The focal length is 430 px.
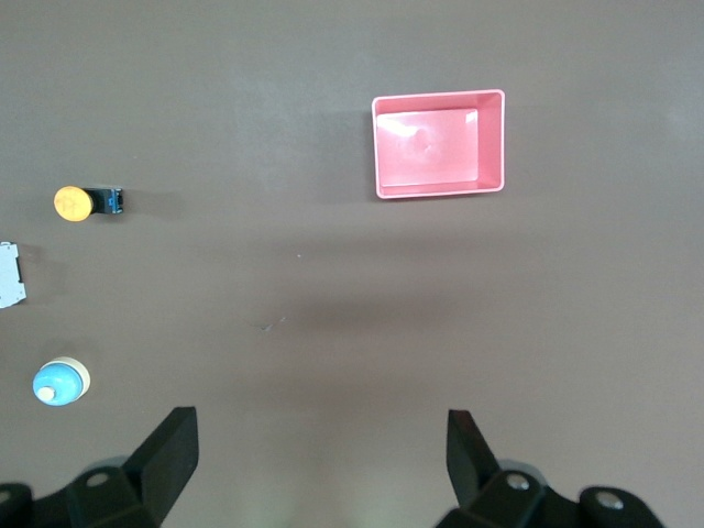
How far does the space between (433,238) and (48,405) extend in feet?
1.935

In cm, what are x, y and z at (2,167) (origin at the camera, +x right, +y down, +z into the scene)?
(-43.9, -12.2, 52.6)

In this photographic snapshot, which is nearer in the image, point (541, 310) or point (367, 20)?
point (367, 20)

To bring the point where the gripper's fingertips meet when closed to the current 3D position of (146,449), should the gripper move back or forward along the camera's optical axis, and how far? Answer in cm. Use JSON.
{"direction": "back", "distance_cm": 4.3}

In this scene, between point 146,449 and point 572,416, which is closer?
point 146,449

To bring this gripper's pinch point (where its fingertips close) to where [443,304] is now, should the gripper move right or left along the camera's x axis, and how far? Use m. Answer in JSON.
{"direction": "right", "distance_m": 0.132}

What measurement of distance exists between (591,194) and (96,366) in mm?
710

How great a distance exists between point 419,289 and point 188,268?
0.308 metres

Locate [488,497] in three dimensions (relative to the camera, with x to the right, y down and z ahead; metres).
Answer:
(0.032, 0.055, 0.100)

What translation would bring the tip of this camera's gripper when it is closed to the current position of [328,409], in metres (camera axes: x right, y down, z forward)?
(-0.027, 0.147, 0.446)

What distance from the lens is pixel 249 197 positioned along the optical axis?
1.779 feet

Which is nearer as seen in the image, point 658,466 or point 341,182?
point 341,182

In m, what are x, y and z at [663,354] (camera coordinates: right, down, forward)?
(0.443, 0.128, 0.604)

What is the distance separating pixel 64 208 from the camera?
0.463 meters

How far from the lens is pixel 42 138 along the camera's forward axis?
0.520 meters

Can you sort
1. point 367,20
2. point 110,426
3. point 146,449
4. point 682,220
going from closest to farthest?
point 146,449 < point 367,20 < point 682,220 < point 110,426

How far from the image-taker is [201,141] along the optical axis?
1.725 feet

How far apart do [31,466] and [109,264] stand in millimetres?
340

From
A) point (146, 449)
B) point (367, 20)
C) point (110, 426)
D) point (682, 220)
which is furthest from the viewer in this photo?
point (110, 426)

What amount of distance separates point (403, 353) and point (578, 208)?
0.302m

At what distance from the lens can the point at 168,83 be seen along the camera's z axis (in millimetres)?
510

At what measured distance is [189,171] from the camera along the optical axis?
53.3cm

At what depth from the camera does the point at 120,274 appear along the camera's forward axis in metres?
0.560

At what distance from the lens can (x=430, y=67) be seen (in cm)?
51.4

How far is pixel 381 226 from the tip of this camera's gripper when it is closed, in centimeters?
40.9

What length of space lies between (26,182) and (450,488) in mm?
724

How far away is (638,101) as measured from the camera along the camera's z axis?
0.528 m
